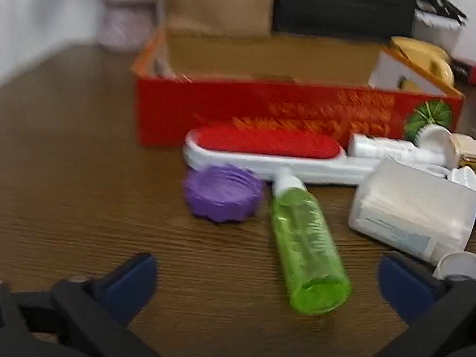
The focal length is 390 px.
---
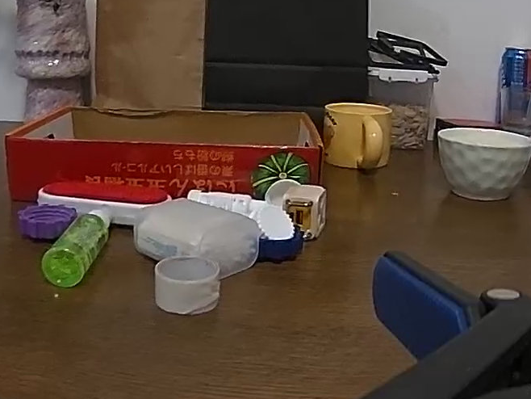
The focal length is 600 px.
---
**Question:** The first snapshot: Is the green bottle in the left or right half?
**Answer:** right

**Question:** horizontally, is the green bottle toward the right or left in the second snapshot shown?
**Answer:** left

